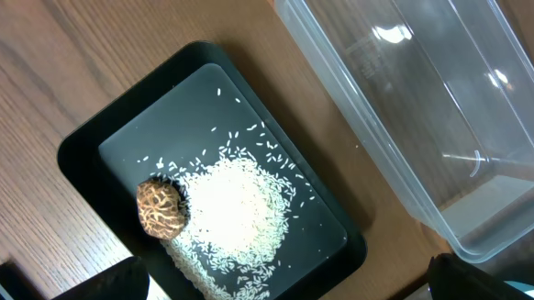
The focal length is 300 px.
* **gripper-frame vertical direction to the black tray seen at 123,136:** down
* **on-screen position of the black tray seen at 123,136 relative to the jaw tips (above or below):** above
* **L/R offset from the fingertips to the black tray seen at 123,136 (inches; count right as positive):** -6.9
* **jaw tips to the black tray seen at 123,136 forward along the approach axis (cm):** 22.3
